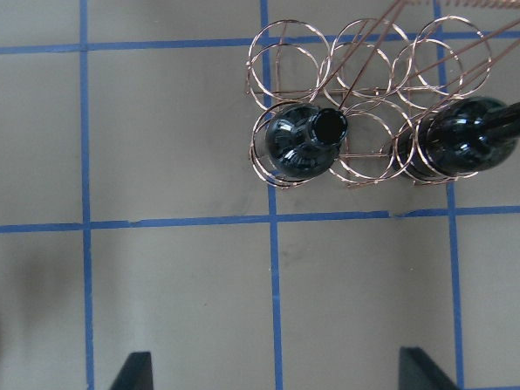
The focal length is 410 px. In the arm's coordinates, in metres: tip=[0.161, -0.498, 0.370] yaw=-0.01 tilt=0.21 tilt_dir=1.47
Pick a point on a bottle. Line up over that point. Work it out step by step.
Bottle: at (294, 146)
Spot straight below the gripper: (249, 280)
Offset right in the image ~ 0.038 m
Offset up in the image ~ 0.130 m
Image right, in the arm's axes = (cos(yaw), sin(yaw)) = (cos(-0.01), sin(-0.01)) = (1.000, -0.010)
Image up, in the arm's axes = (-sin(yaw), cos(yaw)) = (0.010, 1.000)
Move = offset right * image right + offset up * image up = 0.038 * (1.000, -0.010) + 0.130 * (0.010, 1.000) = (0.039, 0.130) m
New position = tip + move = (0.161, -0.498) + (0.039, 0.130) = (0.200, -0.368) m
Distance to move = sqrt(0.039**2 + 0.130**2) = 0.136 m
Lined up before the move (within 0.02 m)? 0.136 >= 0.02, so no
